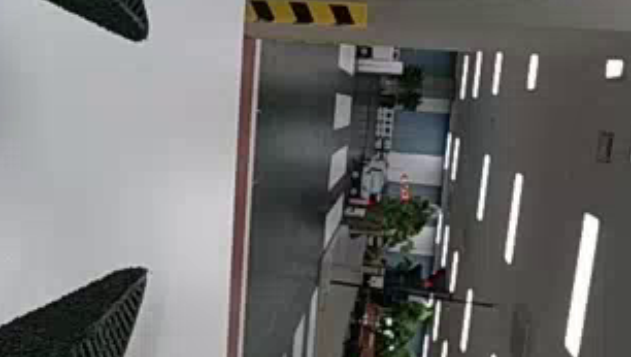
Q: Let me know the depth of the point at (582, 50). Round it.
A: 222 centimetres from the camera.
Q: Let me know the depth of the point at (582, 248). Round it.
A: 381 centimetres from the camera.
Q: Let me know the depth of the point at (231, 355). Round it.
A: 330 centimetres from the camera.
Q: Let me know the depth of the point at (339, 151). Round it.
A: 739 centimetres from the camera.
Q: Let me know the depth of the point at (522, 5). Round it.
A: 182 centimetres from the camera.
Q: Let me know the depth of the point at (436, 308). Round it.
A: 1154 centimetres from the camera.
